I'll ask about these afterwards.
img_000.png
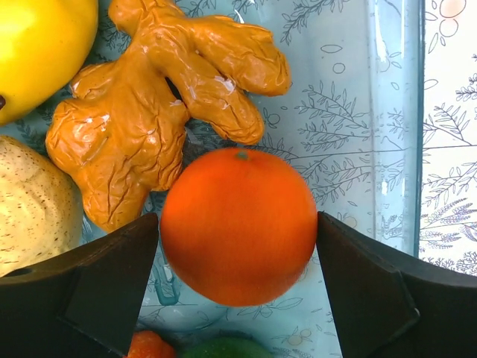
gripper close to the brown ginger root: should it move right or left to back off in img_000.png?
right

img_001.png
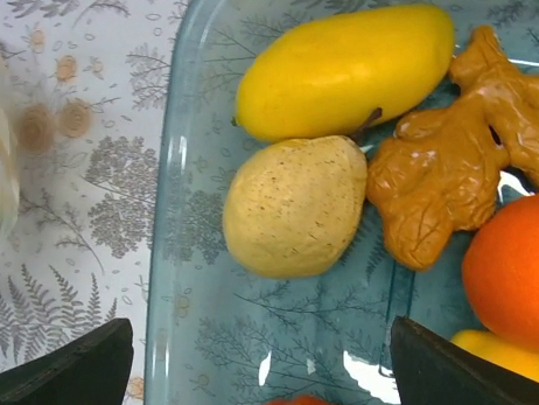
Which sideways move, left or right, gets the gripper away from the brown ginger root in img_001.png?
left

